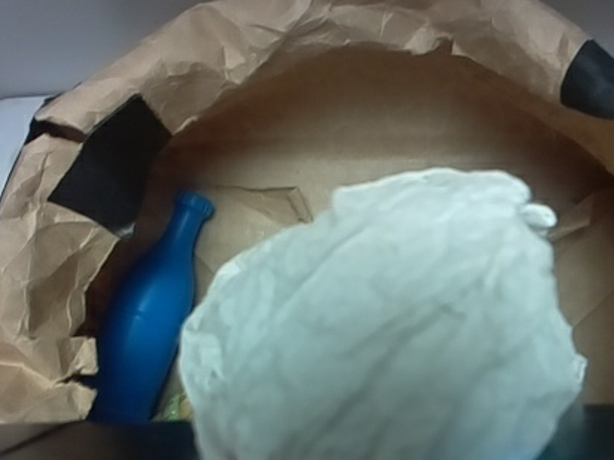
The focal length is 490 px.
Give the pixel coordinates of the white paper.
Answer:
(377, 390)

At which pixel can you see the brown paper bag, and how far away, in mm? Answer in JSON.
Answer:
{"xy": [27, 313], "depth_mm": 141}

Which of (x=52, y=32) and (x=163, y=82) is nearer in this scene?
(x=163, y=82)

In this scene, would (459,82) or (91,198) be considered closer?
(91,198)

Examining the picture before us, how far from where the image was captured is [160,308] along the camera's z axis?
0.21 m

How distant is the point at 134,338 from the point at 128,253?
0.128ft

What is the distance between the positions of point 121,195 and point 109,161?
0.01 m

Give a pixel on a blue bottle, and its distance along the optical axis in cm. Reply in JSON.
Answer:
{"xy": [148, 323], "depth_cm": 21.0}

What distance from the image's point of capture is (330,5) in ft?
0.51

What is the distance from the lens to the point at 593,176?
8.61 inches

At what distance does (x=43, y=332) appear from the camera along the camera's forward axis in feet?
0.47

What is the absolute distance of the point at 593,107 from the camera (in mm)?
136

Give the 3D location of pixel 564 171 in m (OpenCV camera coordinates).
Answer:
(0.120, -0.028, 0.222)

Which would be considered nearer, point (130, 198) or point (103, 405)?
point (130, 198)

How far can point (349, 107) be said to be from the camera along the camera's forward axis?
0.744 feet

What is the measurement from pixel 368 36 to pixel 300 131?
0.254ft

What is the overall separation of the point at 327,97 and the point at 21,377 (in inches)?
6.30

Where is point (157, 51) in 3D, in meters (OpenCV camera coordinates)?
(-0.044, -0.052, 0.150)

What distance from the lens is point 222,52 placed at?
157 millimetres

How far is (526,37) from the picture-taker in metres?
0.15
